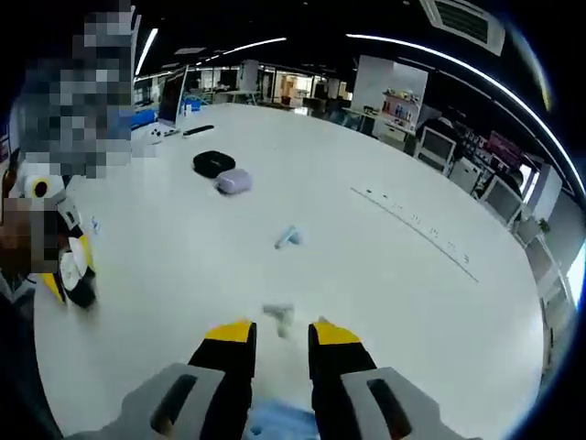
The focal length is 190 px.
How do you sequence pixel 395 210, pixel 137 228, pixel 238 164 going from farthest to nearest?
1. pixel 238 164
2. pixel 395 210
3. pixel 137 228

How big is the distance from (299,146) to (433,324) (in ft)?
1.574

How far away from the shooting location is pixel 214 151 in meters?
0.332

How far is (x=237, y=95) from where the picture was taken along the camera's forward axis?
441.6 cm

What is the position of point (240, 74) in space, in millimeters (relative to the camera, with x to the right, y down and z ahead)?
(-1281, -4487, 4034)

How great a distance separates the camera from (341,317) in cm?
15.3

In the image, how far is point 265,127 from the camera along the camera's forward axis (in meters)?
0.605

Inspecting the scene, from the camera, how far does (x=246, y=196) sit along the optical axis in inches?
10.75

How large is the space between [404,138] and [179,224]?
2.767 m

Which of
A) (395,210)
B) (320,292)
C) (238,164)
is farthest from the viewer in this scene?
(238,164)

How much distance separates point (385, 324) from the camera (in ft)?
0.486

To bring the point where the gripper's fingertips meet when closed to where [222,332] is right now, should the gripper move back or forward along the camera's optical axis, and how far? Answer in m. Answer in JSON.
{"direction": "back", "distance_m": 0.044}

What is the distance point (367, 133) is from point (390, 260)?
13.236 feet

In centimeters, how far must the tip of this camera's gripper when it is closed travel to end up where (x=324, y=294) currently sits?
4.9

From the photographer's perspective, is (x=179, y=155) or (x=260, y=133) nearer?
(x=179, y=155)

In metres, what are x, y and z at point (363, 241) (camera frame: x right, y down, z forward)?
(0.097, 0.011, 0.229)

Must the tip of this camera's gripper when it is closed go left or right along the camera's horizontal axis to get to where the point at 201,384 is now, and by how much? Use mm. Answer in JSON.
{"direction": "left", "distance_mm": 39}

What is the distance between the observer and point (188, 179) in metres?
0.301

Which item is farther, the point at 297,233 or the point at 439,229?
the point at 439,229

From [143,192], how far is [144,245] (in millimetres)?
136

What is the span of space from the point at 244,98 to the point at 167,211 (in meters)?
5.856

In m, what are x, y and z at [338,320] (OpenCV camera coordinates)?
(0.046, 0.076, 0.151)

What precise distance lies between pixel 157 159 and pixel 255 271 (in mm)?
400

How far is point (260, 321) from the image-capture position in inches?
5.72

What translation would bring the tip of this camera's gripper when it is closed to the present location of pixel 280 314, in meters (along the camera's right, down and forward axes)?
(-0.015, 0.014, 0.024)

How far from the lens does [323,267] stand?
19.4 cm

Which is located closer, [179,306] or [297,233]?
[179,306]
